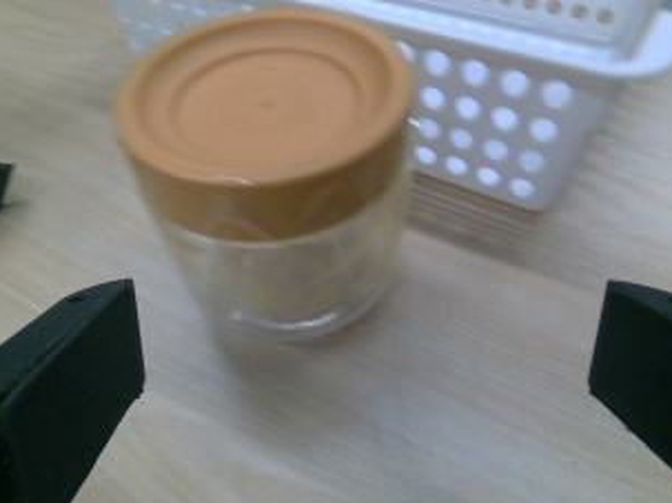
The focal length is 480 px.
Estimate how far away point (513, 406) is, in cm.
15.8
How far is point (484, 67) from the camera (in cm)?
16.4
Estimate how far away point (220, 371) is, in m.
0.172
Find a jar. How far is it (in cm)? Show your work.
Position in the image: (265, 105)
Edges: (158, 220), (407, 121)
Size in pixels = sqrt((407 - 158)^2 + (220 - 121)^2) = 268 px
Real size: about 6.8 cm
Distance = focal length * real size / size in pixels = 480 * 6.8 / 268 = 12.2 cm
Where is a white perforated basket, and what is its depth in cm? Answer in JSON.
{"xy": [526, 63], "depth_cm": 15.4}
